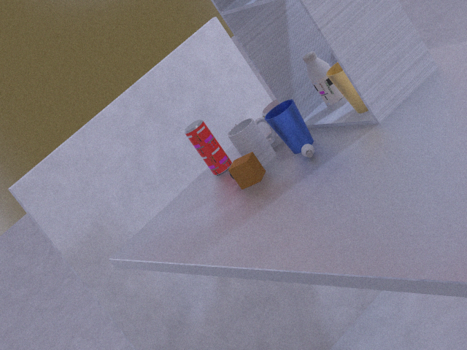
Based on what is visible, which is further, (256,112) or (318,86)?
(256,112)

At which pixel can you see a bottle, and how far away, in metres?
(323, 82), 2.330 metres

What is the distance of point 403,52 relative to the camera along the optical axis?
85.63 inches

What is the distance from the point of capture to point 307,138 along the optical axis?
2.273 metres

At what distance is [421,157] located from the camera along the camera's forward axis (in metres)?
1.879

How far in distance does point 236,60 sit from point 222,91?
0.101 meters

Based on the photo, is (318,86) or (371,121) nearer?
(371,121)

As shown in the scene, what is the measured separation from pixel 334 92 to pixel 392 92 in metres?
0.206

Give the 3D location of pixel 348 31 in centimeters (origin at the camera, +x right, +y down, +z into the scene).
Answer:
(23.3, -29.0, 210.9)

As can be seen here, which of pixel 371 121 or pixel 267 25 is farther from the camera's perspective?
pixel 267 25

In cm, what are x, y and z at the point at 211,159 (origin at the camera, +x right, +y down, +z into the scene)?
(-5.3, -3.7, 246.0)

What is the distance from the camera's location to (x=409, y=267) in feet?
5.134

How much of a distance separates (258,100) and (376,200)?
1176 millimetres

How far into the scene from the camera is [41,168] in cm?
262.2

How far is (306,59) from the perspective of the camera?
2326mm

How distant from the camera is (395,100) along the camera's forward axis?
2.165m

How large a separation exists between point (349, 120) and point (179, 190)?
0.726 meters

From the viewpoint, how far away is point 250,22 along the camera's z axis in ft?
7.751

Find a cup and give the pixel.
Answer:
(290, 125)
